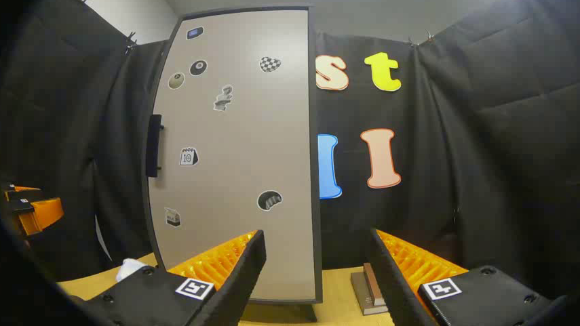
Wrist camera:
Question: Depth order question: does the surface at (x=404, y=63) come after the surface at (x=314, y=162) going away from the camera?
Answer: yes

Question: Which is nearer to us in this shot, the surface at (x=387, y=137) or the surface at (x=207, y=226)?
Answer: surface at (x=207, y=226)

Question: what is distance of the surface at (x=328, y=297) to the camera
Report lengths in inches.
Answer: 22.6

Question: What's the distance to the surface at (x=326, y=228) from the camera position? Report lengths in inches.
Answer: 39.6

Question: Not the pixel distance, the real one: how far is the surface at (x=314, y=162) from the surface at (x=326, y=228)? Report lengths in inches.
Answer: 28.4

